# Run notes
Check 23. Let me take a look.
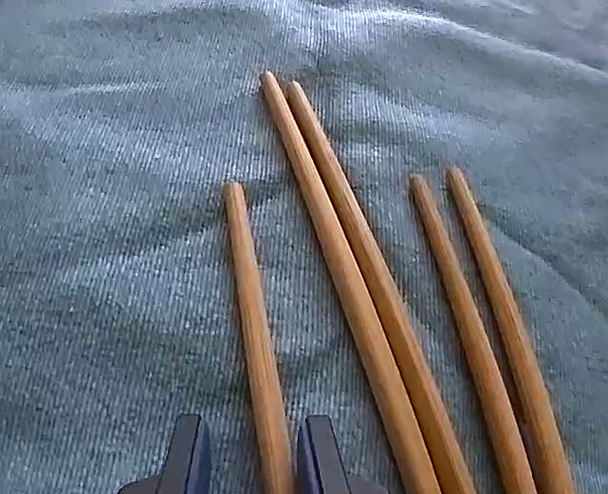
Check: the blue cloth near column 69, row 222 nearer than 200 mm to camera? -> Yep
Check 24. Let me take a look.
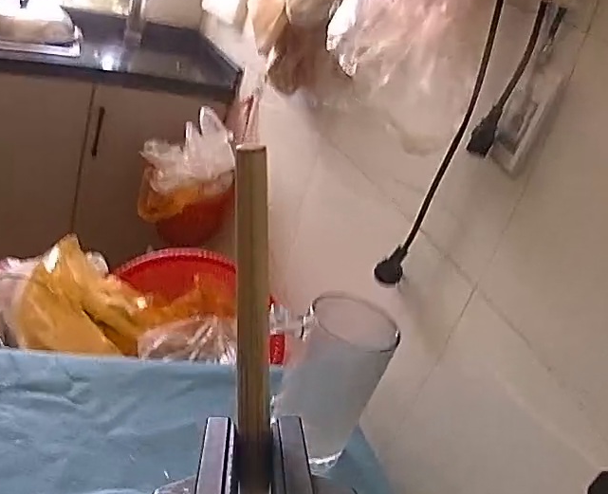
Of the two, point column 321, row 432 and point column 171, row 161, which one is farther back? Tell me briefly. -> It would be point column 171, row 161.
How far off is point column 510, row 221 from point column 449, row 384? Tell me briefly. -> About 196 mm.
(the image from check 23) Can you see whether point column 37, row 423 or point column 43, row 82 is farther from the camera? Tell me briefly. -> I think point column 43, row 82.
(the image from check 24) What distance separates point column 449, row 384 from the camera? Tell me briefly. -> I'd say 637 mm.
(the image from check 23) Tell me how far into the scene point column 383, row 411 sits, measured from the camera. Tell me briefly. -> Roughly 134 mm from the viewpoint.
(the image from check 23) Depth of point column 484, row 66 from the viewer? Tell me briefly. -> Depth: 223 mm.
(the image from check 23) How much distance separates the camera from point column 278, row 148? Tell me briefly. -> It's about 177 mm away.
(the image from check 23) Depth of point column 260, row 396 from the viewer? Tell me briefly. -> 129 mm from the camera.
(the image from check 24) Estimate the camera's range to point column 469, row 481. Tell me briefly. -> Point column 469, row 481 sits about 579 mm away.
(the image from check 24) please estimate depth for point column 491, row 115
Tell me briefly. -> Estimated at 587 mm.
